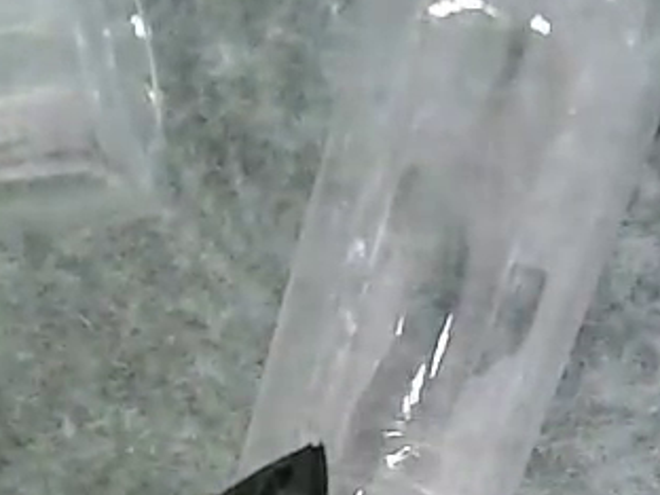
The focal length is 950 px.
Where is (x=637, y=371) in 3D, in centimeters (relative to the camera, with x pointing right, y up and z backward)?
(5.5, -2.2, -16.6)

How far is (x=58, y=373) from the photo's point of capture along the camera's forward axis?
163mm

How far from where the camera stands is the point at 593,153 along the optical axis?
155 mm

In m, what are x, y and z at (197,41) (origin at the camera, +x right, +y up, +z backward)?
(-0.020, 0.031, -0.150)

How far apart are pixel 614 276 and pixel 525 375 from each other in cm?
2.3

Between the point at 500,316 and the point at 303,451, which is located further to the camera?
the point at 500,316

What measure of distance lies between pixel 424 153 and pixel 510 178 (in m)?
0.01

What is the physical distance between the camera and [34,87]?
15.1cm

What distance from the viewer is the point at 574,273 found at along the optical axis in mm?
161

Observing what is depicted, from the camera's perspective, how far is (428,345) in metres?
0.16

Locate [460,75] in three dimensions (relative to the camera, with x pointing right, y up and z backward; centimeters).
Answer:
(2.1, 2.7, -15.2)

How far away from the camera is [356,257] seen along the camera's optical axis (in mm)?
159

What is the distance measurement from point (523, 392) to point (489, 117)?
49 mm

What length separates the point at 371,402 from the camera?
16.6 centimetres

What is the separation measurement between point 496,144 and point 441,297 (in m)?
0.03

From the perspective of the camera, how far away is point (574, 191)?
0.516ft

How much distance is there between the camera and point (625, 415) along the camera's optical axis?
6.63 inches

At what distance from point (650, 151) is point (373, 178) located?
4.6 centimetres

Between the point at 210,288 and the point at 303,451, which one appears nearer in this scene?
the point at 303,451

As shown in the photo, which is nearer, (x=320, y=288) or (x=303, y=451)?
(x=303, y=451)
